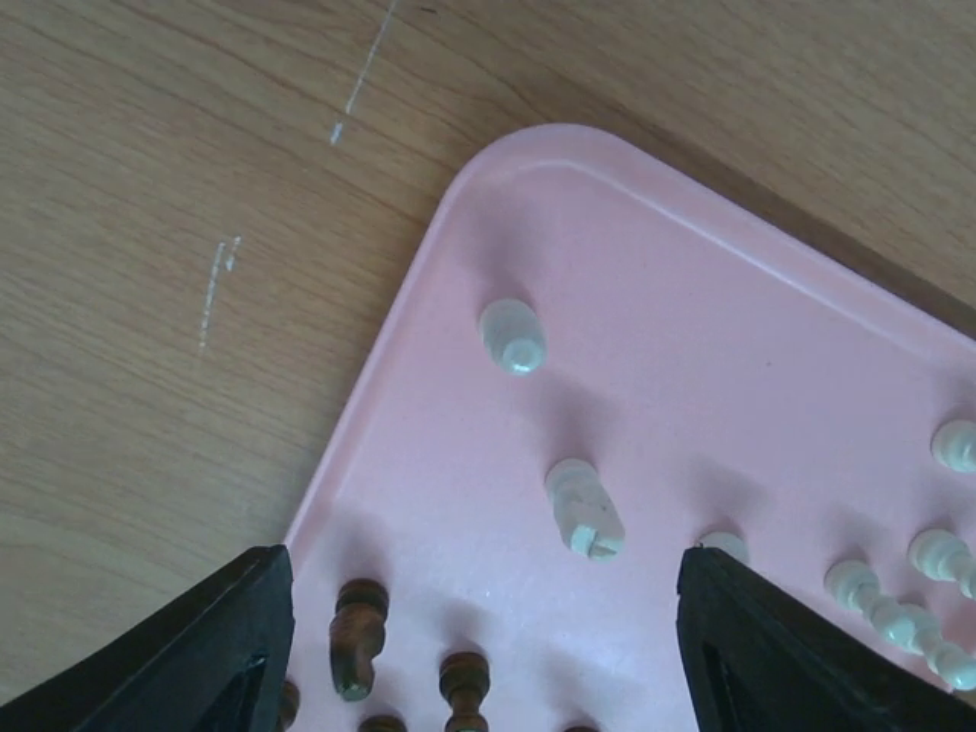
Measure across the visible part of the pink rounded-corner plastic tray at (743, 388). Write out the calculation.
True size ≈ 18.6 cm
Edge pixels: (337, 428), (935, 428)
Size in the image = 935 - 337 = 598 px
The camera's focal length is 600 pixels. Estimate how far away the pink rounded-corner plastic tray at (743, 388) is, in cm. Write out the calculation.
Distance = focal length × true size / size in the image = 600 × 18.6 / 598 = 18.7 cm
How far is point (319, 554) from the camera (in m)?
0.19
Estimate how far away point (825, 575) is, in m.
0.20
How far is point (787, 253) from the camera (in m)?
0.16
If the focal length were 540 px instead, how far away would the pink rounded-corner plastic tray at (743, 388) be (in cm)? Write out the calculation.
Distance = focal length × true size / size in the image = 540 × 18.6 / 598 = 16.8 cm
